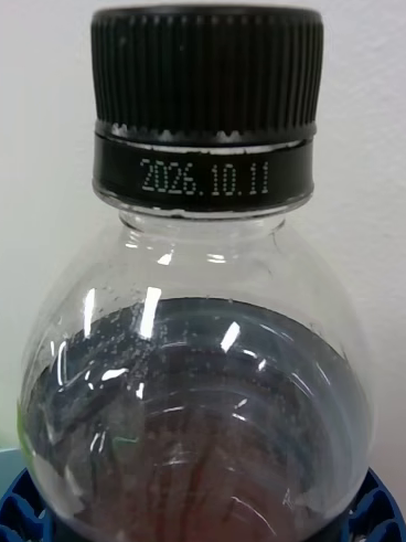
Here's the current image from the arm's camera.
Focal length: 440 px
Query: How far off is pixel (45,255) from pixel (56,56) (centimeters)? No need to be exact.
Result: 11 cm
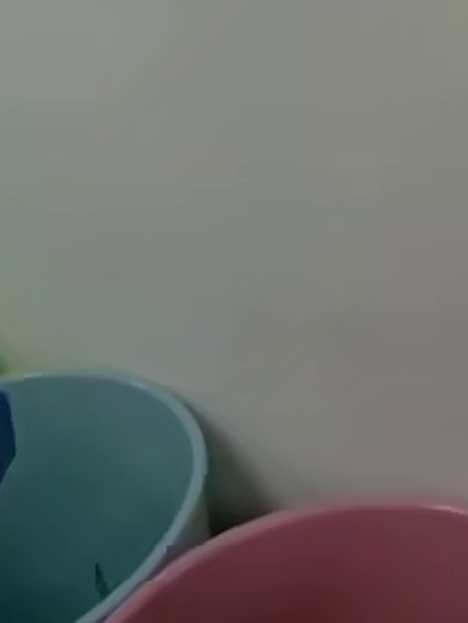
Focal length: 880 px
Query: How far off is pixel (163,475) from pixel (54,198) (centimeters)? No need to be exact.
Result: 12 cm
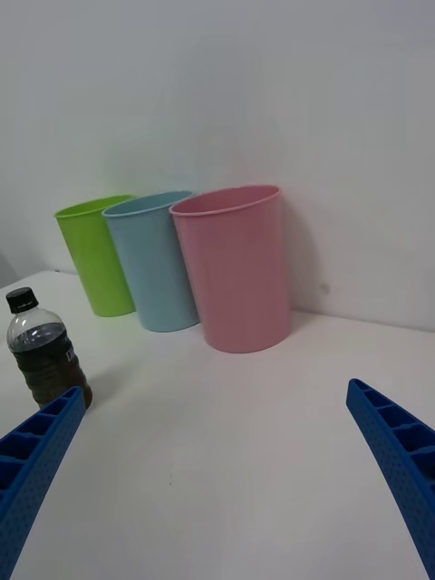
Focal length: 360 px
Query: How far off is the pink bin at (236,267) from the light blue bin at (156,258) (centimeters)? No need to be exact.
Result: 16 cm
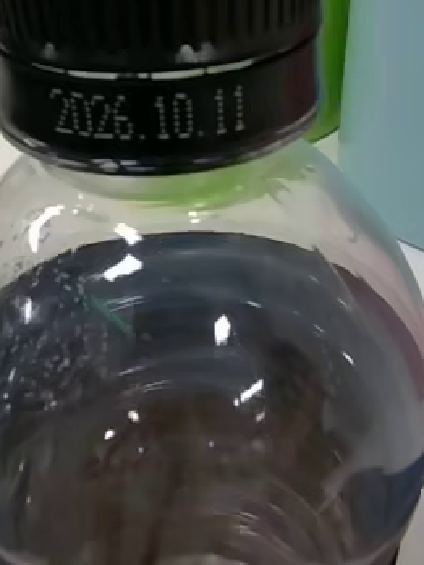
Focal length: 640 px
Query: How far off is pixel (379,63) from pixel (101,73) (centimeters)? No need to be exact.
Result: 22 cm
